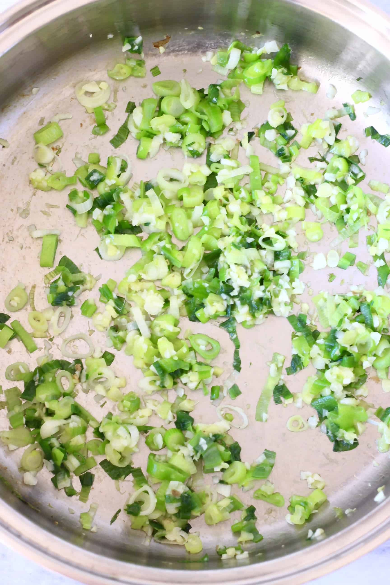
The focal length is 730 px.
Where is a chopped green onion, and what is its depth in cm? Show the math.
Pixel: (269, 386)
Opposite edges: (259, 420), (280, 354)
Apparent size = √((280 - 259)² + (420 - 354)²) = 69 px
Physical size ≈ 3.9 cm
Distance = focal length · physical size / apparent size = 730 · 3.9 / 69 = 41.3 cm
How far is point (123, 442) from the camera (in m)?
0.394
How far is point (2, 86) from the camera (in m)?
0.420
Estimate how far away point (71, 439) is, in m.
0.398
